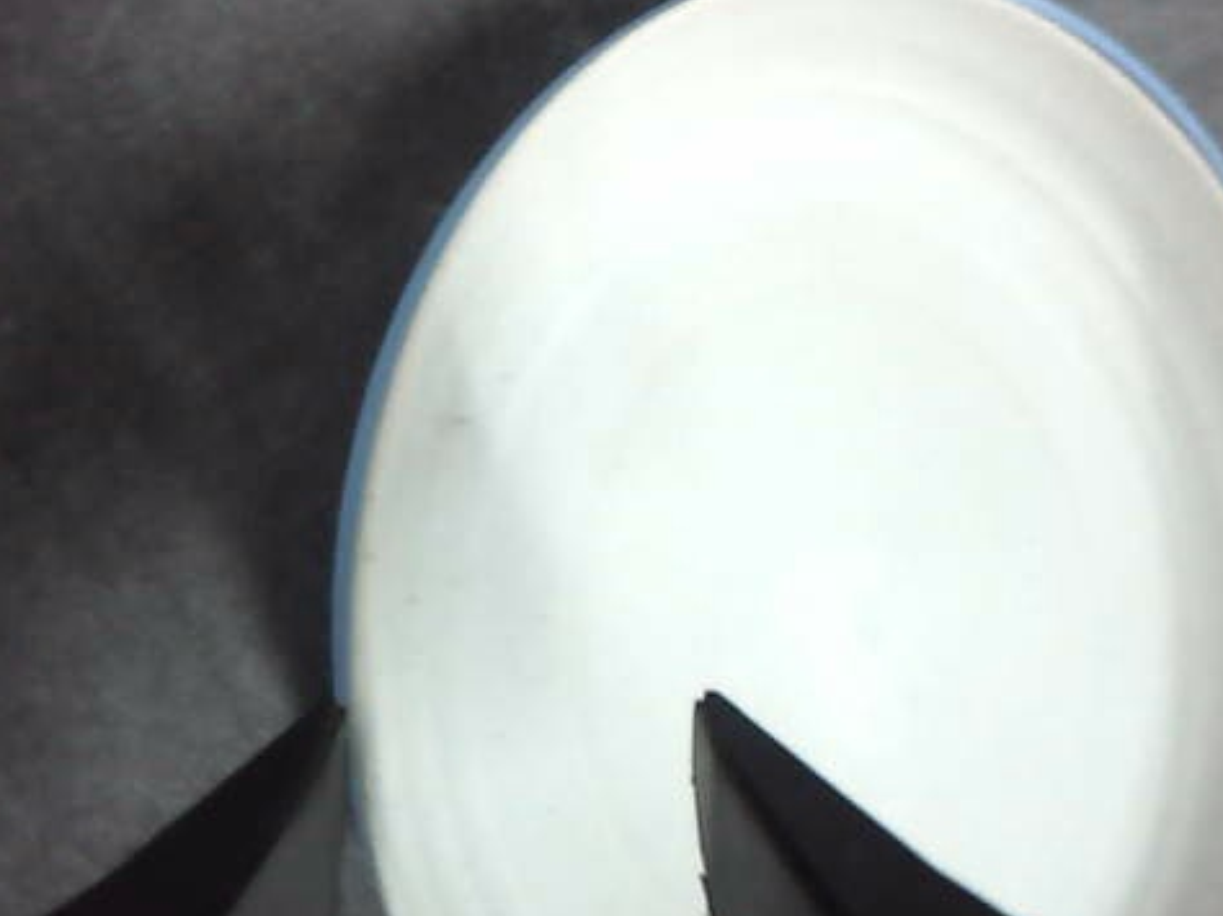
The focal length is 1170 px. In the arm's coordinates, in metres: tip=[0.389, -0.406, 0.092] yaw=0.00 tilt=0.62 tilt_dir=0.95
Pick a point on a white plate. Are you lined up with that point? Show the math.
White plate: at (842, 499)
Going straight down, the gripper lands at: (419, 703)
Error right in the image ≈ 0.080 m
Error up in the image ≈ 0.031 m
Image right, in the arm's axes = (cos(yaw), sin(yaw)) = (cos(0.00), sin(0.00)) = (1.000, 0.000)
Image up, in the arm's axes = (-sin(yaw), cos(yaw)) = (0.000, 1.000)
Move = error right × image right + error up × image up = 0.080 × (1.000, 0.000) + 0.031 × (0.000, 1.000) = (0.080, 0.031) m
Target = tip + move = (0.389, -0.406) + (0.080, 0.031) = (0.469, -0.375) m
Length of the move = √(0.080² + 0.031²) = 0.086 m
Lined up (within 0.02 m)? 0.086 ≥ 0.02, so no
